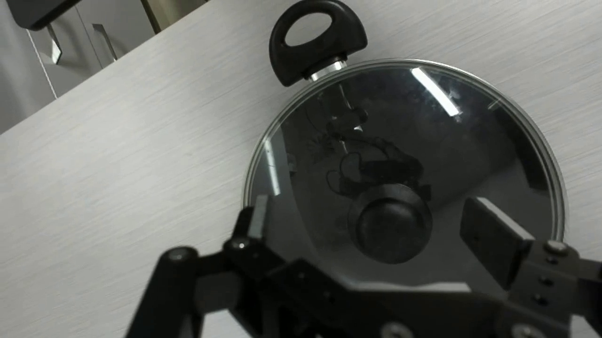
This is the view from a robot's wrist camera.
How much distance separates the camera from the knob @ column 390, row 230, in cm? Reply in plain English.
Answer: The distance between the lens and the knob @ column 390, row 230 is 23.4 centimetres.
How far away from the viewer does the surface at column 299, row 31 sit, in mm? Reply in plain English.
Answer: From the viewpoint of this photo, the surface at column 299, row 31 is 402 millimetres away.
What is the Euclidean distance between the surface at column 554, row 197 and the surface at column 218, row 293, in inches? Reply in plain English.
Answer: Measured point to point, the surface at column 554, row 197 and the surface at column 218, row 293 are 10.0 inches apart.
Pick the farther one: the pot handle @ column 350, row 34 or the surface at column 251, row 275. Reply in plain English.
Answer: Depth comparison of the pot handle @ column 350, row 34 and the surface at column 251, row 275: the farther is the pot handle @ column 350, row 34.
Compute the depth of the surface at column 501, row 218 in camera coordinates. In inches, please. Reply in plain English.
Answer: The surface at column 501, row 218 has a depth from the camera of 5.3 inches.
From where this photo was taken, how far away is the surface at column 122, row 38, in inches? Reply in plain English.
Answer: The camera is separated from the surface at column 122, row 38 by 41.7 inches.
